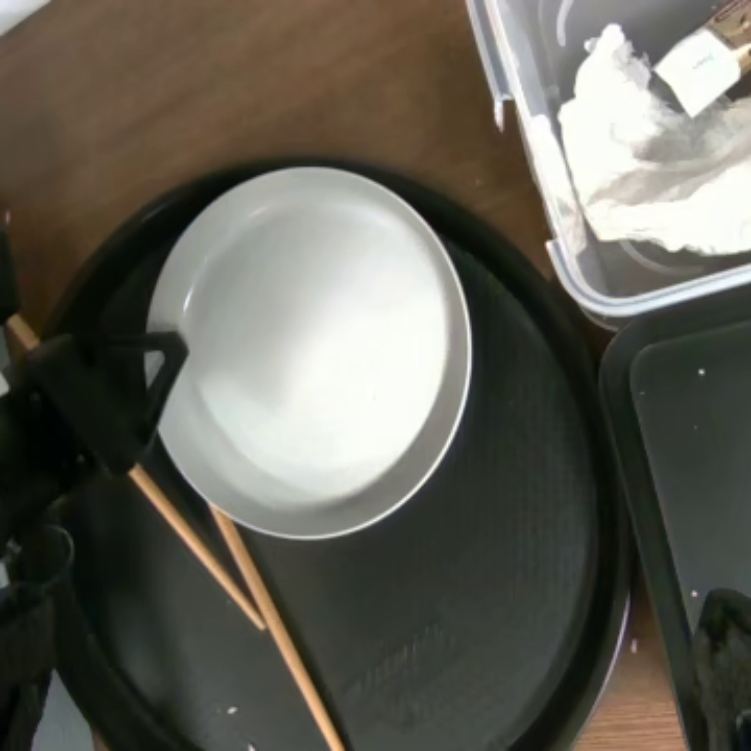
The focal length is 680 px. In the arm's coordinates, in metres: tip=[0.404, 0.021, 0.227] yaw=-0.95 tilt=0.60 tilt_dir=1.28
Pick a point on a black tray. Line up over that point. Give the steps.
Black tray: at (735, 374)
Spot straight below the gripper: (568, 466)
Error right in the picture ≈ 0.067 m
Error up in the picture ≈ 0.041 m
Picture right, in the arm's axes = (cos(yaw), sin(yaw)) = (cos(-0.95), sin(-0.95)) = (0.582, -0.813)
Picture up, in the arm's axes = (-sin(yaw), cos(yaw)) = (0.813, 0.582)
Move = error right × picture right + error up × picture up = 0.067 × (0.582, -0.813) + 0.041 × (0.813, 0.582) = (0.072, -0.031) m
Goal = tip + move = (0.404, 0.021) + (0.072, -0.031) = (0.476, -0.010) m
Distance to move = √(0.072² + (-0.031)²) = 0.078 m
Lined up before the move (within 0.02 m)? 0.078 ≥ 0.02, so no
